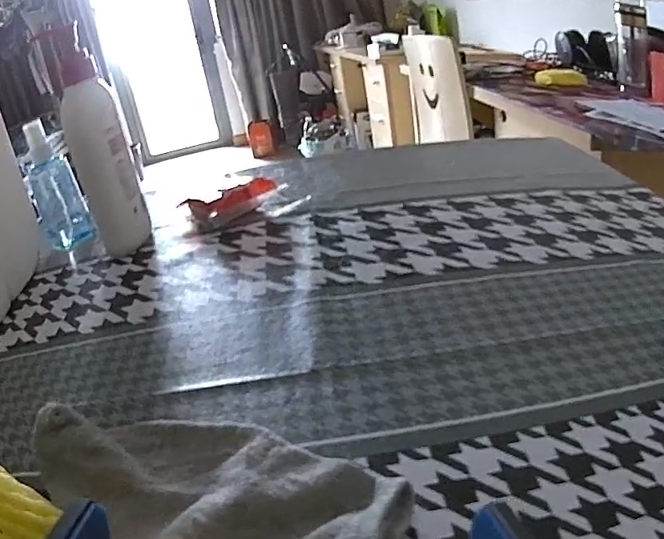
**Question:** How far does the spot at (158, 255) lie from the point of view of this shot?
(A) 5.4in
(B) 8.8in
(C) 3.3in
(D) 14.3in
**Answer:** D

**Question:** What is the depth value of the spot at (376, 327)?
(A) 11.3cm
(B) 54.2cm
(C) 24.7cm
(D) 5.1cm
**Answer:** C

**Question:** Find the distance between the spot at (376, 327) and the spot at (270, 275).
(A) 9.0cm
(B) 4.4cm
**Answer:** A

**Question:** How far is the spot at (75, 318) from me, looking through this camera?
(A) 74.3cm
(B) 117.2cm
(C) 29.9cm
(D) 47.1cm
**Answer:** C

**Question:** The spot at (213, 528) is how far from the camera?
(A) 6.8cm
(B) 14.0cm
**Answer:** B

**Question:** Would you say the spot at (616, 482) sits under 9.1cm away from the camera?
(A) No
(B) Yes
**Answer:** A

